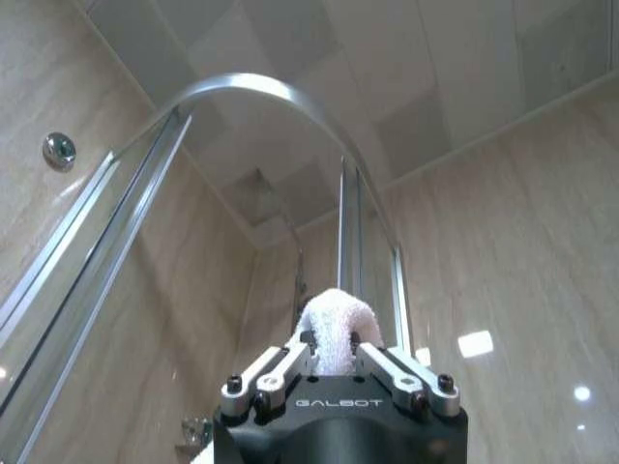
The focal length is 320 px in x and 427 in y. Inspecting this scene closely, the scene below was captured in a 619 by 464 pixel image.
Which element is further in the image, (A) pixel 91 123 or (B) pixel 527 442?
(A) pixel 91 123

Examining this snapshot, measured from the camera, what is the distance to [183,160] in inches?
55.94

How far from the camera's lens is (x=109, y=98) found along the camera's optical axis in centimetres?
118.5

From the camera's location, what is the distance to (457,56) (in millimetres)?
1122

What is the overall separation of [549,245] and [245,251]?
130.1 cm

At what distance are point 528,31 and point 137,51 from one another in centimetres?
144.8

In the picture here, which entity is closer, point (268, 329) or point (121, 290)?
point (121, 290)

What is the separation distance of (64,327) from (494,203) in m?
1.25

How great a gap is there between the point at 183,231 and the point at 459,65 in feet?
3.97

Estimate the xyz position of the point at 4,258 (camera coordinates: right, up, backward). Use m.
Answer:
(-0.789, -0.043, -0.797)

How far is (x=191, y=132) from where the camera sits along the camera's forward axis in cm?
137.0

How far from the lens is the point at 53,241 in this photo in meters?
0.88

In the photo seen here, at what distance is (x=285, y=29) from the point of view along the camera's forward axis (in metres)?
1.12

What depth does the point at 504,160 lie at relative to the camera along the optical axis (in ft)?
3.87

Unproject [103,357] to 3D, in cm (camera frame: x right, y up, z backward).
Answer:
(-63.4, -27.9, -94.8)

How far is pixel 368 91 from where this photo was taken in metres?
1.22

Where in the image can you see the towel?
(335, 319)

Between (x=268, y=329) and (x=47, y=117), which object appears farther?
(x=268, y=329)
